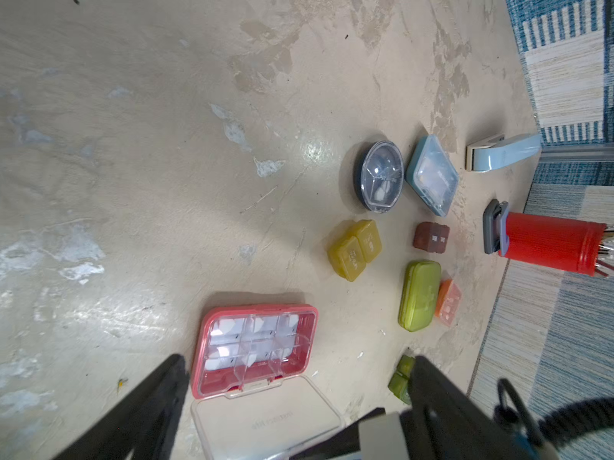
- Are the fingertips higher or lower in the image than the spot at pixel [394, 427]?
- Higher
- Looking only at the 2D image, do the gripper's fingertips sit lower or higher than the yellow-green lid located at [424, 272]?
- Lower
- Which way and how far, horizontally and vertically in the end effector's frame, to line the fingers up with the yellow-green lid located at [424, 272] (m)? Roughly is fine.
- Right by 0.18 meters, down by 0.14 meters
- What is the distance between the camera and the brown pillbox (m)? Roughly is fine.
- About 0.36 meters
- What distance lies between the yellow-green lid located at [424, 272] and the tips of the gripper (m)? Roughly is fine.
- About 0.33 meters
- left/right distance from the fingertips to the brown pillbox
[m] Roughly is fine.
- Right by 0.18 meters
